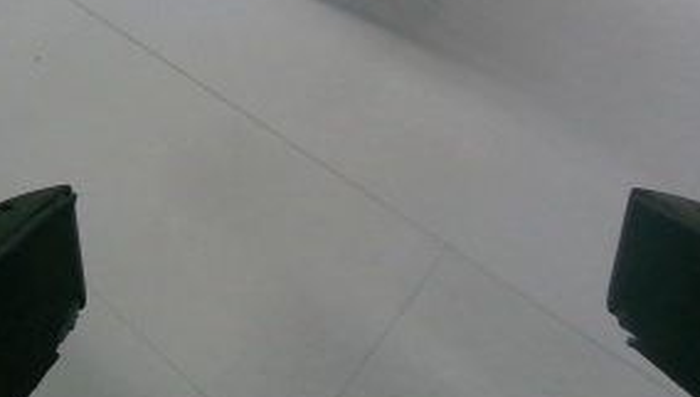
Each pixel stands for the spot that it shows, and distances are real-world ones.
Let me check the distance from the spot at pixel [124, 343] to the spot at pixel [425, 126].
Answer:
~14.0 centimeters
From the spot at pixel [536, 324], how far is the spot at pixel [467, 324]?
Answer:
~2.3 centimeters
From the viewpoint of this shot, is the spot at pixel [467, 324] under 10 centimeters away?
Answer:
no
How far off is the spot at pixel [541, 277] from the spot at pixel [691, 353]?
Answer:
~11.1 centimeters
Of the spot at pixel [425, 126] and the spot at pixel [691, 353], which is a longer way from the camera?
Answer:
the spot at pixel [425, 126]
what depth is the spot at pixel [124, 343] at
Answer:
~18.5 centimeters
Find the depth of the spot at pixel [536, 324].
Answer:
~18.7 centimeters
